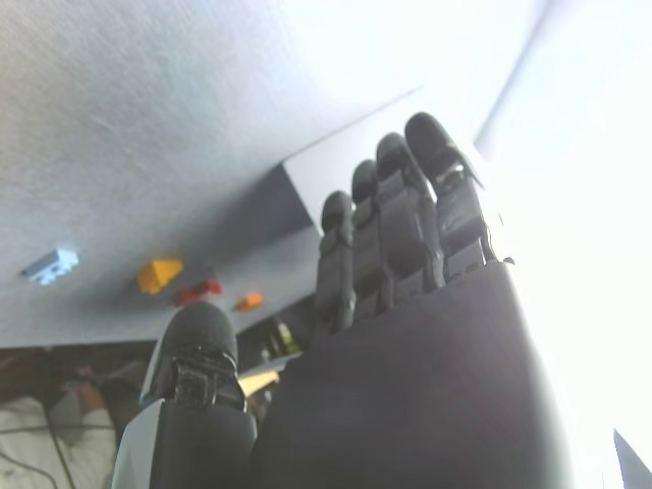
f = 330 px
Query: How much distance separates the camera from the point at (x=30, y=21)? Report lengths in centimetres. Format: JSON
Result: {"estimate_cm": 12}
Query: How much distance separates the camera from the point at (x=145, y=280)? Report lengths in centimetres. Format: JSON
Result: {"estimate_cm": 34}
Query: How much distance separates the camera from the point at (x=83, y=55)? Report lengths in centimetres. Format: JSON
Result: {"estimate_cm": 14}
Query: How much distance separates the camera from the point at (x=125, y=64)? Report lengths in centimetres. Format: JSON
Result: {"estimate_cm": 15}
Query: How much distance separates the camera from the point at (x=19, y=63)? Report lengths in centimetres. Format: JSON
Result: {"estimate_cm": 13}
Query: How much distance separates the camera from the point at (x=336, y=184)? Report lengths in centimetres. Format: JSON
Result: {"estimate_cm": 27}
